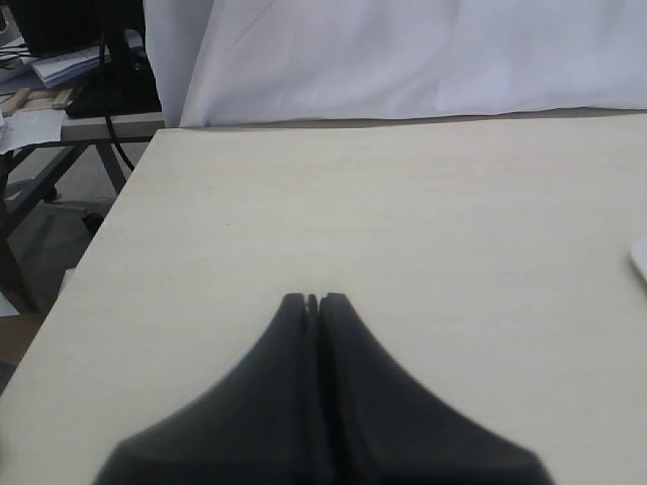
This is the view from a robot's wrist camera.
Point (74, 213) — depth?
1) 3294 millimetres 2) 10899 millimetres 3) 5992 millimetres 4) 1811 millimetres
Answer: 4
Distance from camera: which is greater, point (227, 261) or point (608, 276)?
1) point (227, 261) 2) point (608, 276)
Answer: 1
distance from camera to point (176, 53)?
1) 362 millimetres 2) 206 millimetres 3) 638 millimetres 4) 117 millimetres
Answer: 3
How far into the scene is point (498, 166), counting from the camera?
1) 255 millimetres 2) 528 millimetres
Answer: 2
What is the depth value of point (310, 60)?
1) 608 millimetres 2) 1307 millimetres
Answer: 1
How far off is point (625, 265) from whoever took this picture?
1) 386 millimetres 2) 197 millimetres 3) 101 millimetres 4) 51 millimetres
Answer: 1
